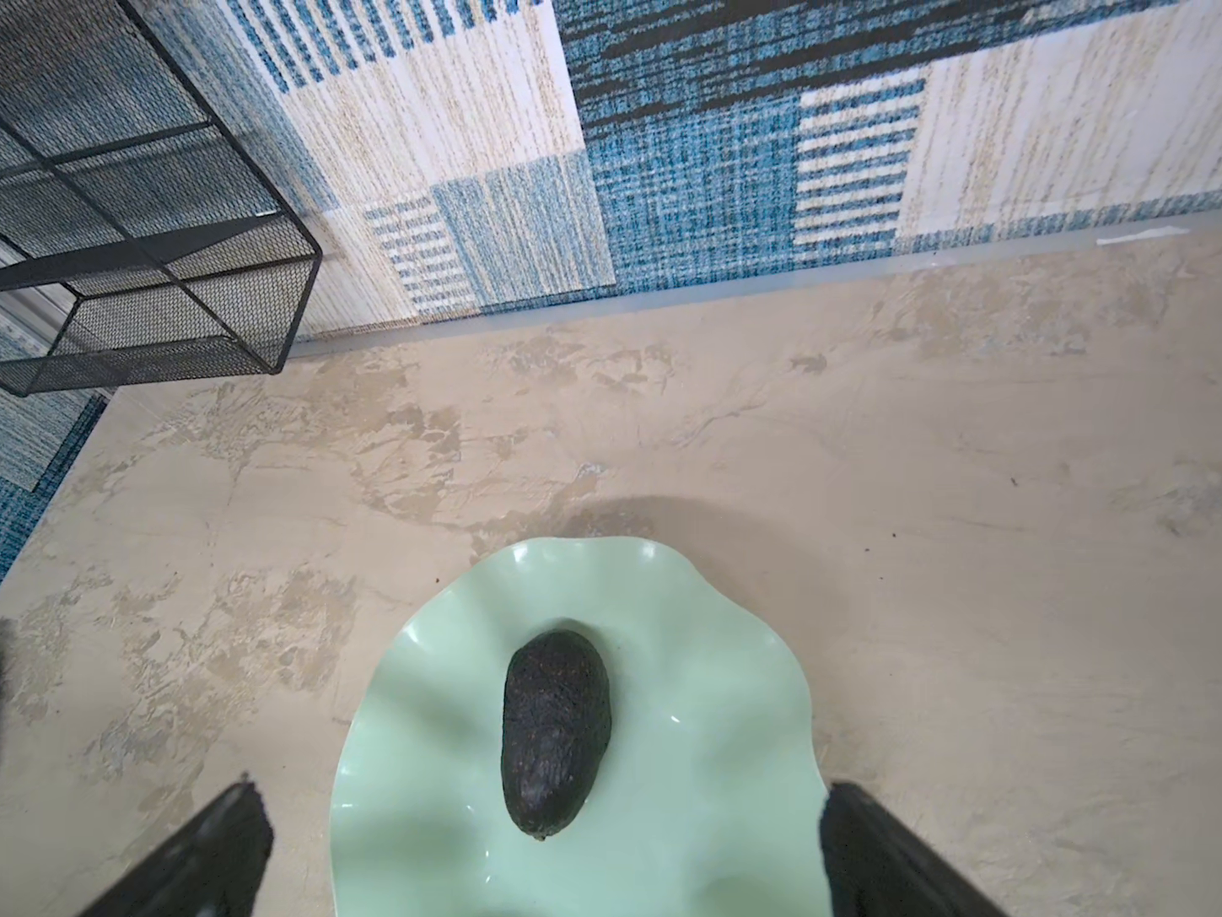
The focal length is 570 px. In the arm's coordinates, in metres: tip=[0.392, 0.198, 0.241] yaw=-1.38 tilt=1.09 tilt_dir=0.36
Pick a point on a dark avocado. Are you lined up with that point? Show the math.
Dark avocado: at (555, 698)
Where the gripper would land if lowered straight down: (686, 877)
Offset right in the image ≈ -0.047 m
Offset up in the image ≈ 0.069 m
Image right, in the arm's axes = (cos(yaw), sin(yaw)) = (cos(-1.38), sin(-1.38)) = (0.190, -0.982)
Image up, in the arm's axes = (-sin(yaw), cos(yaw)) = (0.982, 0.190)
Move = offset right * image right + offset up * image up = -0.047 * (0.190, -0.982) + 0.069 * (0.982, 0.190) = (0.059, 0.059) m
Goal = tip + move = (0.392, 0.198) + (0.059, 0.059) = (0.451, 0.257) m
Length of the move = sqrt(0.059^2 + 0.059^2) = 0.083 m
Lined up (within 0.02 m)? 0.083 >= 0.02, so no
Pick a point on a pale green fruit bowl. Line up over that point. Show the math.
Pale green fruit bowl: at (662, 908)
Where the gripper would land if lowered straight down: (686, 877)
Offset right in the image ≈ -0.013 m
Offset up in the image ≈ -0.011 m
Image right, in the arm's axes = (cos(yaw), sin(yaw)) = (cos(-1.38), sin(-1.38)) = (0.190, -0.982)
Image up, in the arm's axes = (-sin(yaw), cos(yaw)) = (0.982, 0.190)
Move = offset right * image right + offset up * image up = -0.013 * (0.190, -0.982) + (-0.011) * (0.982, 0.190) = (-0.013, 0.011) m
Goal = tip + move = (0.392, 0.198) + (-0.013, 0.011) = (0.379, 0.209) m
Length of the move = sqrt((-0.013)^2 + 0.011^2) = 0.017 m
Lined up before the move (within 0.02 m)? 0.017 < 0.02, so yes
